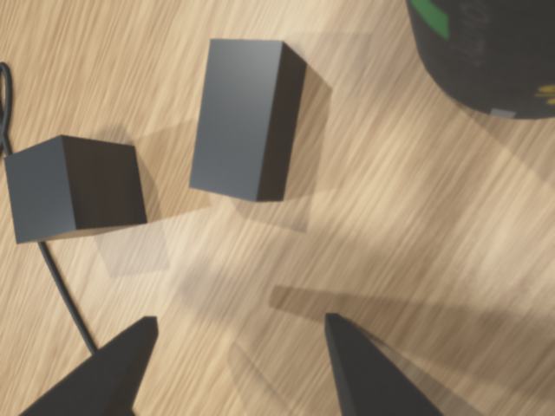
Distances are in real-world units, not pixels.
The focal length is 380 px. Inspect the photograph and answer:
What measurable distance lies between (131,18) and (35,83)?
0.079 m

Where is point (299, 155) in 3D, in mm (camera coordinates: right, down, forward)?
(9, -21, 155)

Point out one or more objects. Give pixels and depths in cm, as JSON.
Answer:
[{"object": "block", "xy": [247, 119], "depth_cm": 13.6}, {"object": "cube", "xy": [74, 189], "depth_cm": 15.6}]

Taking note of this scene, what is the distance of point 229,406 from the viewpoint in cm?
17.3

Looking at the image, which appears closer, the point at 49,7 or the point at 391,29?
the point at 391,29

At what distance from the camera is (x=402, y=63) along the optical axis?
13.7 centimetres

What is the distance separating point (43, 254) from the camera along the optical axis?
0.218m

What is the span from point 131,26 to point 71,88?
0.052 m

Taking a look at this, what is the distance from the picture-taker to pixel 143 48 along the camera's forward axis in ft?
0.615

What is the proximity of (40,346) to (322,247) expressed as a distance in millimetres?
189

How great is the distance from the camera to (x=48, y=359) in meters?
0.225

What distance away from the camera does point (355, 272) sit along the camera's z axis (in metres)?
0.147

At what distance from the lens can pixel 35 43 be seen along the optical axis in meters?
0.221

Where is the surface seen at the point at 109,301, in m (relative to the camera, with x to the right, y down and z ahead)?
(-0.089, 0.050, 0.202)

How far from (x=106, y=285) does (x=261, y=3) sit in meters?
0.159

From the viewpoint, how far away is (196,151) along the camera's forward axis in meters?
0.146

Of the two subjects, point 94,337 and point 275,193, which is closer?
point 275,193

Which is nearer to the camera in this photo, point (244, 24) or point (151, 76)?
point (244, 24)
